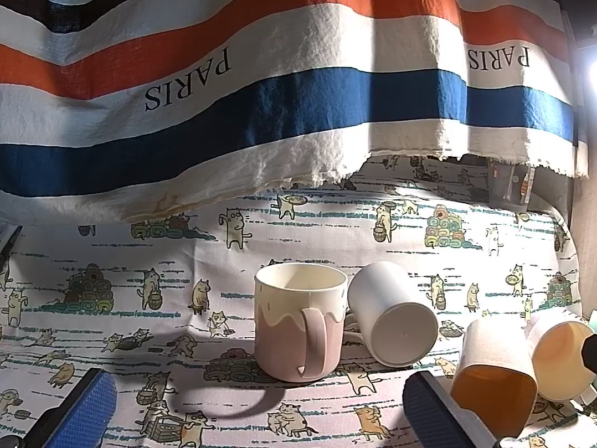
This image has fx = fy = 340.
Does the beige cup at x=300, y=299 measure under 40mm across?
No
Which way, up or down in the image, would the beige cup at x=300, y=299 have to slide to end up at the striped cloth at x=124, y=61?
Up
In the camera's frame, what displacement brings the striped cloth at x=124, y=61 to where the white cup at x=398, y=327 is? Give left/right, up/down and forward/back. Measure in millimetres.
Right by 293mm; down by 310mm; back by 45mm
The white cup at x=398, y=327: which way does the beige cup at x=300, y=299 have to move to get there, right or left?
Right
